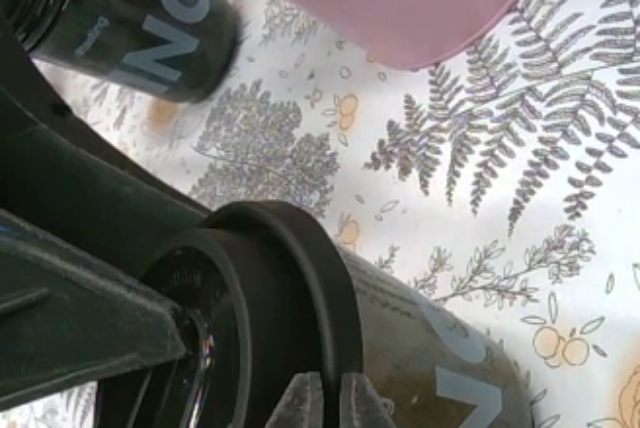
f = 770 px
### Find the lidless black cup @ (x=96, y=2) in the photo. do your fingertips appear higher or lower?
lower

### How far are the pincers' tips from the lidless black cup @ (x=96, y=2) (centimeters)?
28.0

